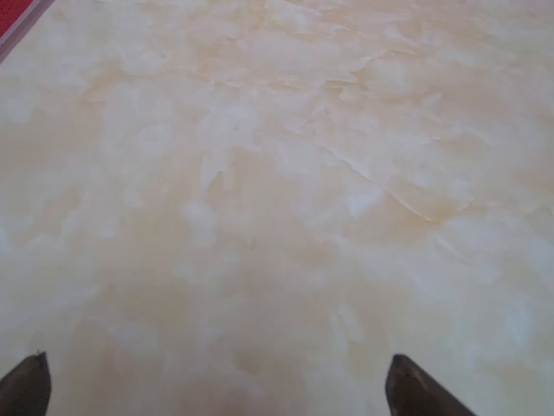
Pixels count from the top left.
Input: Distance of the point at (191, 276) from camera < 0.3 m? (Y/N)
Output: Y
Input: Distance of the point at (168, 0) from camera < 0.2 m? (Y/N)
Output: N
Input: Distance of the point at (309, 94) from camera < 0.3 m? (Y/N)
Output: Y
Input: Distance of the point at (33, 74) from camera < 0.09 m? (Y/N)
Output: N
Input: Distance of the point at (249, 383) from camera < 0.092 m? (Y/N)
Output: N
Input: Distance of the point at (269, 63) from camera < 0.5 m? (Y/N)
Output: Y
